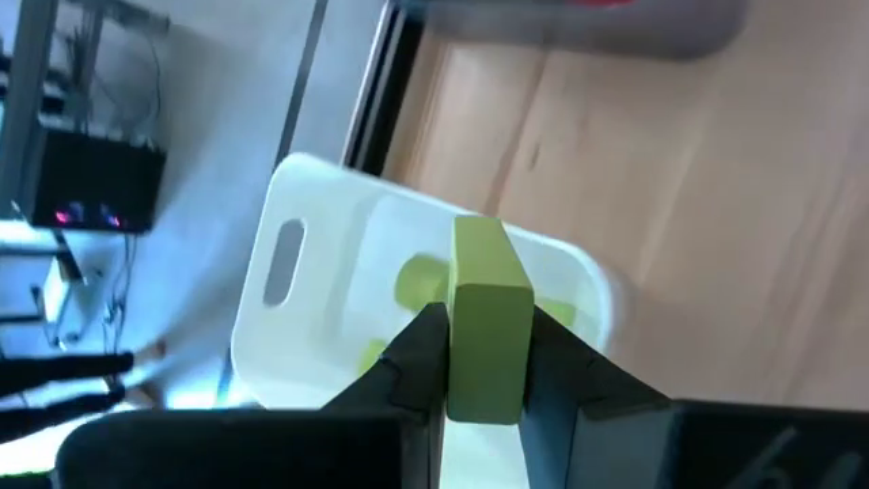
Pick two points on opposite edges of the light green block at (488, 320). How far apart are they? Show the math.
Physical span ≈ 1.5 cm
Edge pixels: (448, 317), (531, 324)
Span in the image = √((531 - 448)² + (324 - 317)²) = 83 px
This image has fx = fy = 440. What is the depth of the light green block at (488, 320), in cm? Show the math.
Distance = focal length × physical span / span in the image = 440 × 1.5 / 83 = 8.0 cm
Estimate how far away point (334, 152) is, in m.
1.546
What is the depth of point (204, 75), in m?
2.124
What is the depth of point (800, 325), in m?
0.174
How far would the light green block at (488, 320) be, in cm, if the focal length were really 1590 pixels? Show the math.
Distance = focal length × physical span / span in the image = 1590 × 1.5 / 83 = 28.7 cm
